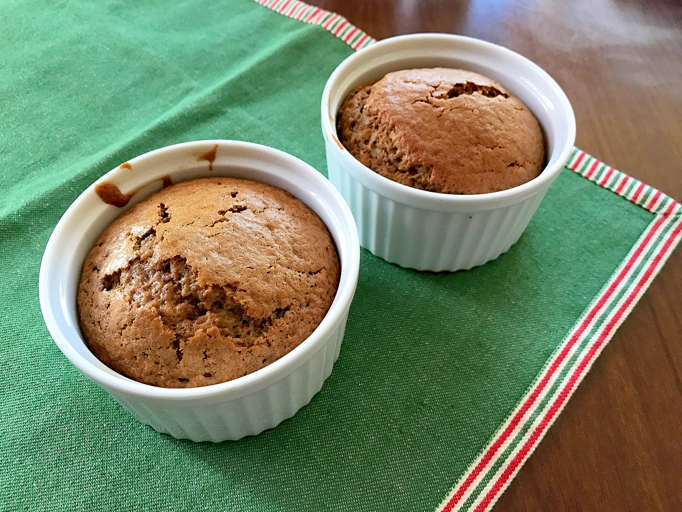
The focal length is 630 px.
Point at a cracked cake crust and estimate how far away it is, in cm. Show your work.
Pixel: (206, 282)
Endpoints: (82, 323), (331, 243)
Span in the image = √((331 - 82)² + (323 - 243)²) = 262 px
Real span ≈ 7.6 cm
Distance from the camera = focal length · real span / span in the image = 630 · 7.6 / 262 = 18.3 cm
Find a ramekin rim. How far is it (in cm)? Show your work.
Pixel: (240, 382)
Endpoints: (54, 341), (357, 267)
Span in the image = √((357 - 54)² + (341 - 267)²) = 312 px
Real span ≈ 8.3 cm
Distance from the camera = focal length · real span / span in the image = 630 · 8.3 / 312 = 16.8 cm
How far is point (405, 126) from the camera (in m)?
0.219
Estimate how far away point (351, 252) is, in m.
0.189
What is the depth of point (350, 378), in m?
0.216
